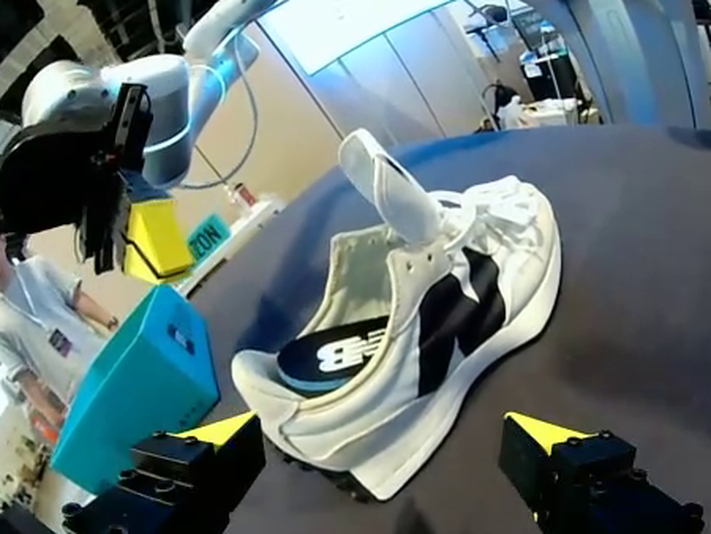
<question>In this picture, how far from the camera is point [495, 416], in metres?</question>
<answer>~0.184 metres</answer>
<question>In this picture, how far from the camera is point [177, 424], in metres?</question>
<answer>~0.370 metres</answer>
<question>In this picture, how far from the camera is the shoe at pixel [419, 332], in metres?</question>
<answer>~0.174 metres</answer>
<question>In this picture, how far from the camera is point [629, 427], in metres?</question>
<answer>~0.121 metres</answer>
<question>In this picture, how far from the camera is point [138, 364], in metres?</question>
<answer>~0.338 metres</answer>
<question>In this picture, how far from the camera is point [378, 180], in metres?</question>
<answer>~0.158 metres</answer>
